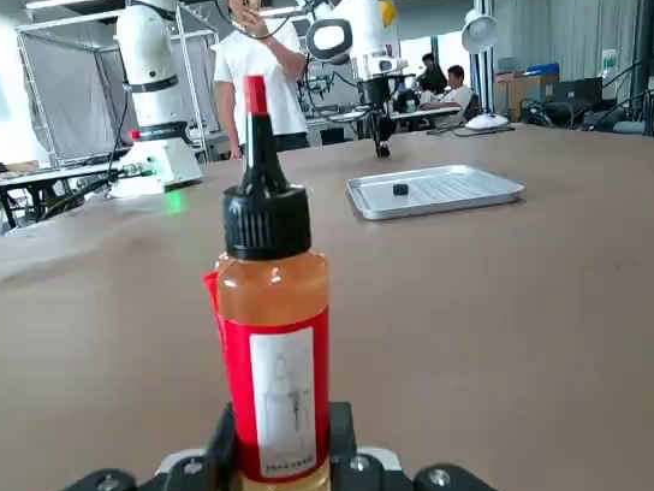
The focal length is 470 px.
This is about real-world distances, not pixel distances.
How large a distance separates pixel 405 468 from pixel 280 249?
110 mm

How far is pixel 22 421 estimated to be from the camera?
0.234 meters

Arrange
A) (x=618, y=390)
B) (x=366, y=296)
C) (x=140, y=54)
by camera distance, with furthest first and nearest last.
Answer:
(x=140, y=54) > (x=366, y=296) > (x=618, y=390)

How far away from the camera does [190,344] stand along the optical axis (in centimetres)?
29.6

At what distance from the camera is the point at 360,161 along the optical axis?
111.6 cm

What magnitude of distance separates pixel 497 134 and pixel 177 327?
120.0cm

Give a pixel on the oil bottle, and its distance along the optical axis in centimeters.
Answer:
[273,350], 11.5 centimeters

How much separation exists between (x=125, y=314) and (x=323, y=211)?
0.328m

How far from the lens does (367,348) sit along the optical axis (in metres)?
0.265

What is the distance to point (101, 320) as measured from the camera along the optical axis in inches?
13.95

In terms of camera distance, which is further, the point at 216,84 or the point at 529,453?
the point at 216,84

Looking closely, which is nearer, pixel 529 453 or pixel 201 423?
pixel 529 453

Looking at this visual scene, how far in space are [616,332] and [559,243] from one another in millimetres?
156

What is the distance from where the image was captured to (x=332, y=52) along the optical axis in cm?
94.0

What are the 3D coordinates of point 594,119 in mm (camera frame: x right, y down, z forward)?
(680, -320, 1201)

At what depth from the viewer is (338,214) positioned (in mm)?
606

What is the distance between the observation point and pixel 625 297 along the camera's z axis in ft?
0.930

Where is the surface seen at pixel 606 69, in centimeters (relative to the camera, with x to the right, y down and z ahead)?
(94.7, -59.7, 160.4)
